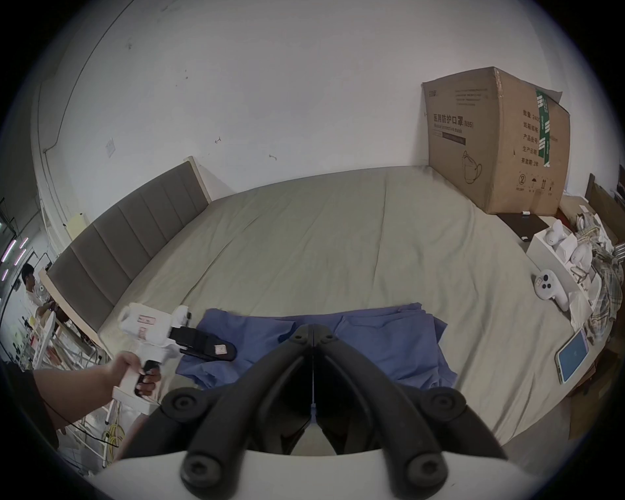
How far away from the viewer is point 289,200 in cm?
81.0

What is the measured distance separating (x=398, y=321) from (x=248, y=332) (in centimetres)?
26.6

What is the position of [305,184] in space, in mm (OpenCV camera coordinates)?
(-39, -350, 951)

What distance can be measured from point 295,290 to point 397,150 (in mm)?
988

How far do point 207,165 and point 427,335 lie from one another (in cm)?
145.7

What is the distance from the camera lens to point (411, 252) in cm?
40.3

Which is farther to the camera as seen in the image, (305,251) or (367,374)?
(305,251)

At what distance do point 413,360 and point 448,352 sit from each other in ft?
0.227

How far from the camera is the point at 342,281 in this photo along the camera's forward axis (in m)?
0.383

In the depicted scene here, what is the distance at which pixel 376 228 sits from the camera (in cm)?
50.6

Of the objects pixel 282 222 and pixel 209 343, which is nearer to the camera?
pixel 209 343

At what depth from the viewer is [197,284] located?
0.488 m

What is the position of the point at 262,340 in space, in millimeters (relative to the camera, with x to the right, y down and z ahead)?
(-87, 158, 294)

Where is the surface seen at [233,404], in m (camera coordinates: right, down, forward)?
(-0.025, 0.050, 0.043)

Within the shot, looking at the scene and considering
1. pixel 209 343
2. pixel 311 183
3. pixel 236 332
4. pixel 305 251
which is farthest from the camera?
pixel 311 183

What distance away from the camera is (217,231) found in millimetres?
751

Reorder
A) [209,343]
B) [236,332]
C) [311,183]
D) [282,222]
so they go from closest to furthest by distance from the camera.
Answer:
[209,343]
[236,332]
[282,222]
[311,183]

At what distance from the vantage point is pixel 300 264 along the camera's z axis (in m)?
0.454

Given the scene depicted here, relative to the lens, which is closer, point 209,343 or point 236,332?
point 209,343

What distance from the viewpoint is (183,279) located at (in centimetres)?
52.3

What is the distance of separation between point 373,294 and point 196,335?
1.109ft

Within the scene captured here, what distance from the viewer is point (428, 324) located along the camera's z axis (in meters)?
0.250

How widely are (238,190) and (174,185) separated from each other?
446 mm
